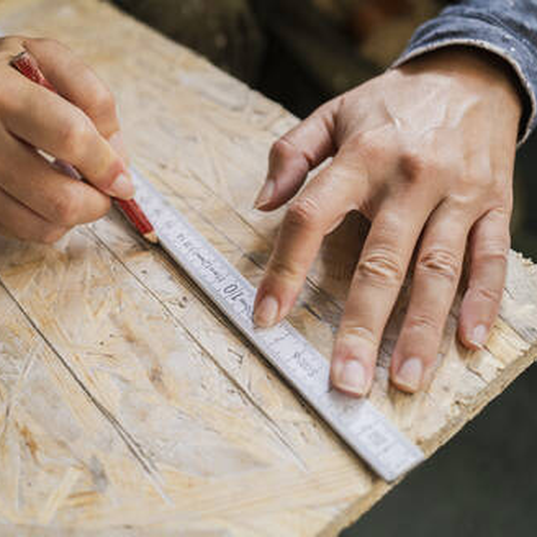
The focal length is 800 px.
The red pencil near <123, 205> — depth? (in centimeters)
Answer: I'd say 39.5 cm.
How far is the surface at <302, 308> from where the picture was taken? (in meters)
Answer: I'd estimate 0.370 m.
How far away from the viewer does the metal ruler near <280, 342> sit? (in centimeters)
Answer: Roughly 35.3 cm.
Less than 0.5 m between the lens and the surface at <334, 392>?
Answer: Yes
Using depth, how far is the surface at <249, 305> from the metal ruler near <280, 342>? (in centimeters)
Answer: Around 2.5 cm, point to point.
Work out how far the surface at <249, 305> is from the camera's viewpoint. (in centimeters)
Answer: 36.8 cm or so.
